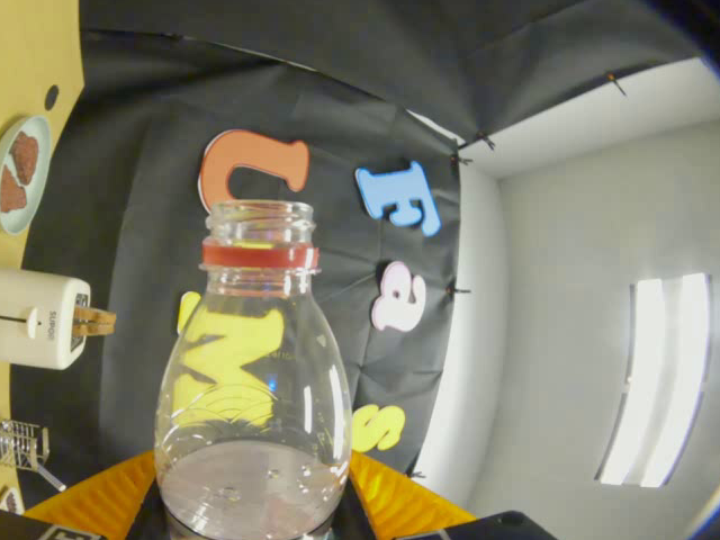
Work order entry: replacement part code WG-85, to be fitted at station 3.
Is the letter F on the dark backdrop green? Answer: The letter F is actually blue, not green.
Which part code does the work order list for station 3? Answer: The work order lists part code WG-85.
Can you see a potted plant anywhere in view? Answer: No, there isn't one.
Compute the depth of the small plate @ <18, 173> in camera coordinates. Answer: about 368 millimetres
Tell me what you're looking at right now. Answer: A clear plastic bottle is in front of me, with colourful letters on a black backdrop behind it, a yellow surface holding a toaster and a plate of brown food on the left, and bright ceiling lights on the right.
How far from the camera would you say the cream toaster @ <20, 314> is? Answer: about 274 millimetres
